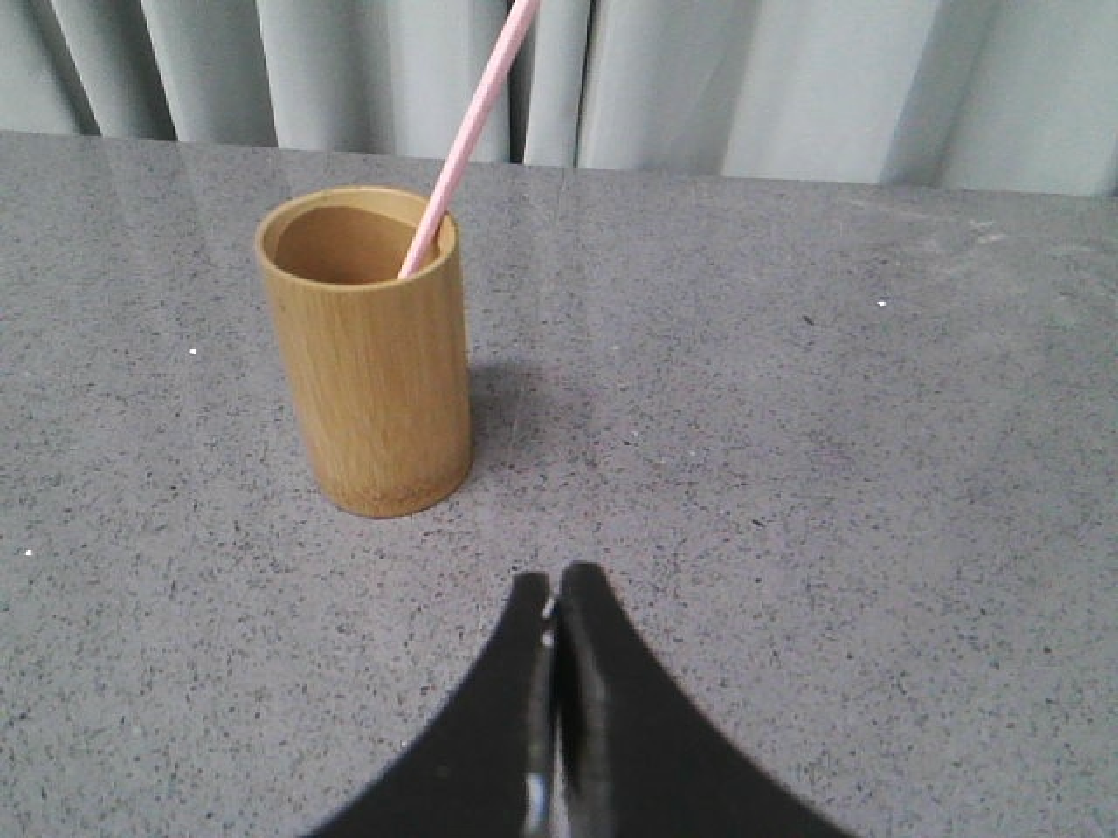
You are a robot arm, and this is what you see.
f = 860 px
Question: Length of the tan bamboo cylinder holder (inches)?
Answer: roughly 5.8in

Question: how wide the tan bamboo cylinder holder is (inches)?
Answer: roughly 2.9in

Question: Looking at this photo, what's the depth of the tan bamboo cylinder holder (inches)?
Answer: roughly 13.2in

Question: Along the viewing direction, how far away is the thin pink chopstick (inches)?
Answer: roughly 13.5in

